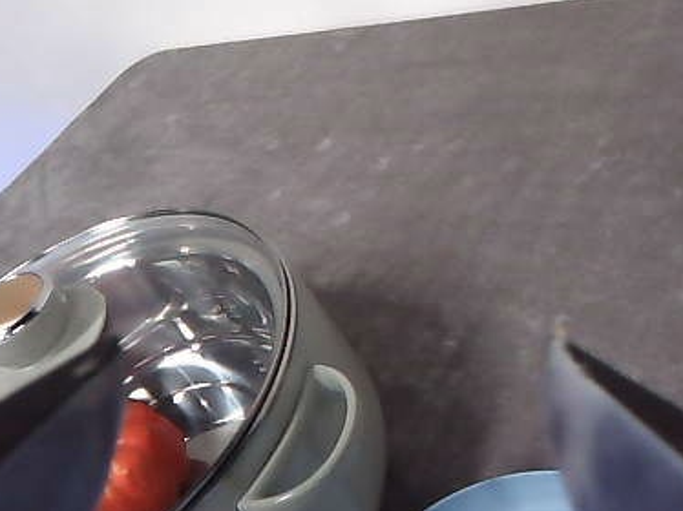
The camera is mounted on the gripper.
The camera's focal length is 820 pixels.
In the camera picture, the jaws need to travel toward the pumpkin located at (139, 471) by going down.
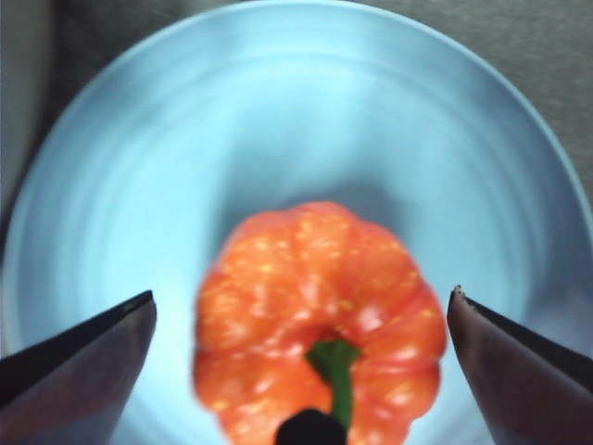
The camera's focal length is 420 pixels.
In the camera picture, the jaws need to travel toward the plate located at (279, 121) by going up.
